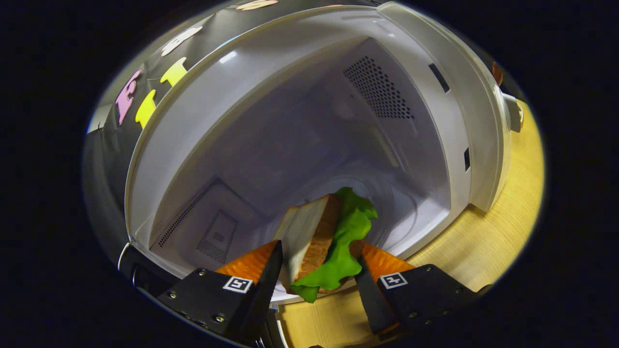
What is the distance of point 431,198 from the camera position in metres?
0.123

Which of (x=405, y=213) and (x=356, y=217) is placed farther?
(x=405, y=213)

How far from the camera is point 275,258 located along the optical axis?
0.099 metres

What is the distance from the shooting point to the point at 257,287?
0.060 metres

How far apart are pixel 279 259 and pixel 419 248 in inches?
5.76

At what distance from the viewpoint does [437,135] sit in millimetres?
69

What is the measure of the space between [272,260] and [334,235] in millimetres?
49

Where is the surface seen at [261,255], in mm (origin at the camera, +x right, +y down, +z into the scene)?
(-37, 66, 98)

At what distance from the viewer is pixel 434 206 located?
0.117 m

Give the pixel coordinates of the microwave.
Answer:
(435,87)

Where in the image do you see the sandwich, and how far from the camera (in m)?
[324, 241], 0.090 m

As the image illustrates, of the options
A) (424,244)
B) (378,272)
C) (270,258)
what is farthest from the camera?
(424,244)

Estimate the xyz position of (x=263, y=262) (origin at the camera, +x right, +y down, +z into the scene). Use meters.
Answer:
(-0.033, 0.066, 0.088)

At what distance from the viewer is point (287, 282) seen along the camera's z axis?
0.087 metres

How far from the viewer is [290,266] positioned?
0.312 feet

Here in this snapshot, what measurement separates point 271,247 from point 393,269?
94mm

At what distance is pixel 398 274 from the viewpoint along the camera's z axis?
6.0cm

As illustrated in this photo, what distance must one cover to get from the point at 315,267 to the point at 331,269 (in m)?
0.010

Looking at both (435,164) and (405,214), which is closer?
(435,164)
